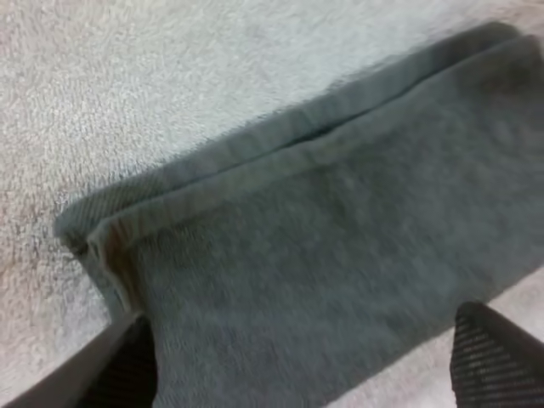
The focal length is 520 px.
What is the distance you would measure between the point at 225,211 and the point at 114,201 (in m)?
0.053

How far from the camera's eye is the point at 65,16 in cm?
22.9

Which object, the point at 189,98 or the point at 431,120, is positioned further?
the point at 431,120

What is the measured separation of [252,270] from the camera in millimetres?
263

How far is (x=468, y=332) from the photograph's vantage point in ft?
0.312

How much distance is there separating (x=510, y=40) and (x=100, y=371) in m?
0.325

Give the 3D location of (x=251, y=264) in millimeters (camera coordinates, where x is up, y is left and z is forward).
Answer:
(-26, 16, 263)

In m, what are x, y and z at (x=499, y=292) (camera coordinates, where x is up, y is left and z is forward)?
(-0.049, -0.132, 0.318)

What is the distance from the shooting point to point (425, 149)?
0.302 metres

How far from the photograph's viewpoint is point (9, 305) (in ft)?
0.754

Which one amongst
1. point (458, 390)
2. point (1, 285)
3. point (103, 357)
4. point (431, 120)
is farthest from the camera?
point (431, 120)

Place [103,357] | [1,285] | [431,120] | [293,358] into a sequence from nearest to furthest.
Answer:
[103,357] → [1,285] → [293,358] → [431,120]

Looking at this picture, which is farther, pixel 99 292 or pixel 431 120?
pixel 431 120

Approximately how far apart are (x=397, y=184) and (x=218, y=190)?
10.4cm

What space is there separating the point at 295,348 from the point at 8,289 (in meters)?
0.138

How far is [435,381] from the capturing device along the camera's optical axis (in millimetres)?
316

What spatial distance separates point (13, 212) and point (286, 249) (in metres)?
0.128

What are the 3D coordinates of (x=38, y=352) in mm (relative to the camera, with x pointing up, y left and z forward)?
(-63, 110, 236)

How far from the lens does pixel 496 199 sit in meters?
0.315

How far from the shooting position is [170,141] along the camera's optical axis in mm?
250

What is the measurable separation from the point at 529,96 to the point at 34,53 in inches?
11.08

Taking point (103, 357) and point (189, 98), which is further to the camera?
point (189, 98)

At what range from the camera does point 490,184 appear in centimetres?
31.5
